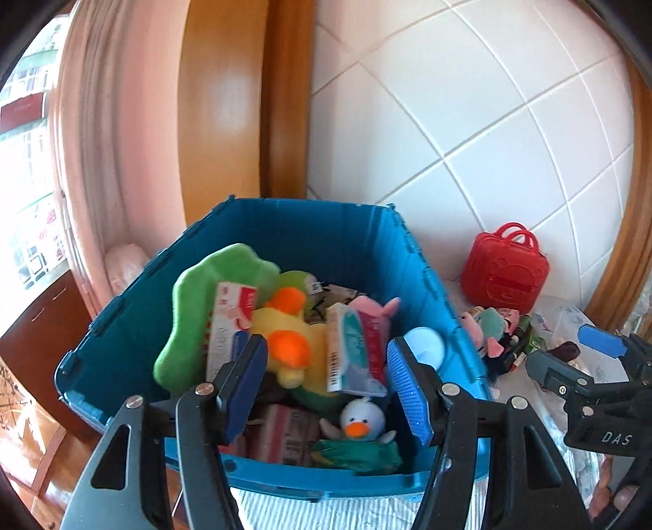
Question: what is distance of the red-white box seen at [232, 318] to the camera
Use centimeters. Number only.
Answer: 22.3

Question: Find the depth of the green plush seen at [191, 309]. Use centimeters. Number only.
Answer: 20.1

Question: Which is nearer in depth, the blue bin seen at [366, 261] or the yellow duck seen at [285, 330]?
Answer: yellow duck

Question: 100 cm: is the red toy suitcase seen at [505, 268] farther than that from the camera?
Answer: no

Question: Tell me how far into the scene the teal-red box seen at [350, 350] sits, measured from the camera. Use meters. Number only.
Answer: 0.252

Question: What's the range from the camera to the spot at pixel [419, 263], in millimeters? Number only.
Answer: 340

